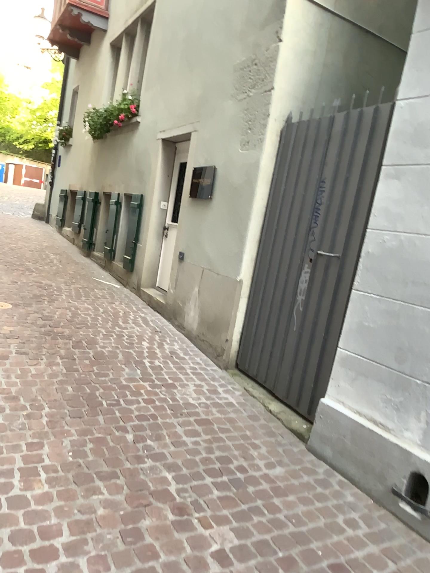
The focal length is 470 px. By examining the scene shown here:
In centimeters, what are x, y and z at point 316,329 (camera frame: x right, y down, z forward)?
(67, 32, 312)

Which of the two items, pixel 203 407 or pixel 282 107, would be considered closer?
pixel 203 407

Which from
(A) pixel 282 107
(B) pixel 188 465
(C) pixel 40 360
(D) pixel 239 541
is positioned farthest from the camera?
(A) pixel 282 107

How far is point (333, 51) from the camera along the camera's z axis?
388cm

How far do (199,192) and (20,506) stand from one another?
3292 millimetres

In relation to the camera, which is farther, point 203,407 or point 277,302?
point 277,302

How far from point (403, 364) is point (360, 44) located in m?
2.93

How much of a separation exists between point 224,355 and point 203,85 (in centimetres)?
279

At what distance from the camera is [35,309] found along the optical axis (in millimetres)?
4562

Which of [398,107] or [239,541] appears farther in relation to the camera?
[398,107]

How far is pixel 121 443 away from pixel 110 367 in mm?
1062

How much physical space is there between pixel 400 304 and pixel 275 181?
5.51 feet

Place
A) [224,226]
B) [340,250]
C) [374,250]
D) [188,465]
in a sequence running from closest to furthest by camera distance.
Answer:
[188,465]
[374,250]
[340,250]
[224,226]

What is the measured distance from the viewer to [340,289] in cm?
297

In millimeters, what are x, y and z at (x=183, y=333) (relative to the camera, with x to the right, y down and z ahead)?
(-308, 536, 4766)

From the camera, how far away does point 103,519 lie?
1934 millimetres

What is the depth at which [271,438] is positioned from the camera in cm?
289

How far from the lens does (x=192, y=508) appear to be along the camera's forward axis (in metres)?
2.11

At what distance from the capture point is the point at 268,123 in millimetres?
3721

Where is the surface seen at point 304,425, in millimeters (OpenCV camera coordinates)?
(585, 939, 3066)

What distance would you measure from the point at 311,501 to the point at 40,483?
127cm

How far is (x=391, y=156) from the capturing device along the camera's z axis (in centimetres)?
257

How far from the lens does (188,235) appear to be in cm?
488
